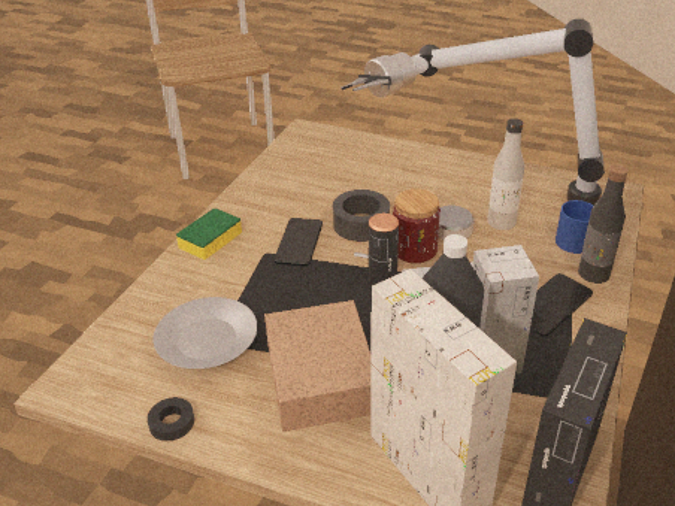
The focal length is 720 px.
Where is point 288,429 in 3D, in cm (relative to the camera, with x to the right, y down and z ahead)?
(-6.9, 25.5, 107.3)

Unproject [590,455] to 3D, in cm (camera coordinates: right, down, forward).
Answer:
(36.3, 29.1, 102.0)

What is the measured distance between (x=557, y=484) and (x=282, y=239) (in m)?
0.731

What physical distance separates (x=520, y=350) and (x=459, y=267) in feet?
0.871

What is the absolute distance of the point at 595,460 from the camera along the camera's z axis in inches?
39.91

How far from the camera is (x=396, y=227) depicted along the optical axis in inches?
48.97

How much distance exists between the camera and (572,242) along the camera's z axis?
1.367m

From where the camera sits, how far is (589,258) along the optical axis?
1289mm

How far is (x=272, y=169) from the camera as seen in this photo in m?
1.649

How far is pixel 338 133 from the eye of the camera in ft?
5.823

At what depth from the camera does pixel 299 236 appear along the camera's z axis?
1.433 m

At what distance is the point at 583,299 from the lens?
4.148ft

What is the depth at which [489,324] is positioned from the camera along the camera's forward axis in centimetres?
106.3

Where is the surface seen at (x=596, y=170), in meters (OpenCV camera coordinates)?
(0.533, -0.169, 1.440)

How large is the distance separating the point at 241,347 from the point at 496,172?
0.588m

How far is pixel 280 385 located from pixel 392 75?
752 millimetres

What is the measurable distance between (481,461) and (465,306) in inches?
7.57
